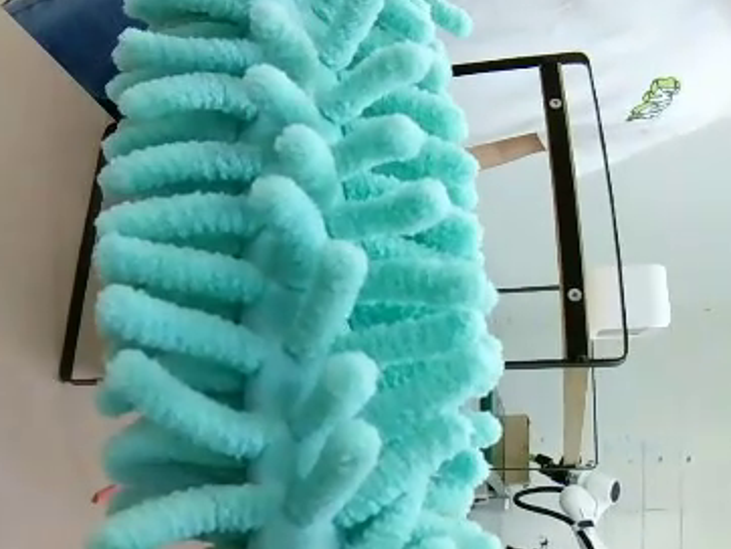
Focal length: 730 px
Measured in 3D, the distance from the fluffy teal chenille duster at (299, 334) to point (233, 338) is 1 centimeter.
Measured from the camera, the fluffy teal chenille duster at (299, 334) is 9 centimeters away.
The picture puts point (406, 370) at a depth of 10 centimeters.
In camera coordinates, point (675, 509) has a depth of 377 centimeters.
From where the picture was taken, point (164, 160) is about 10 centimeters away.
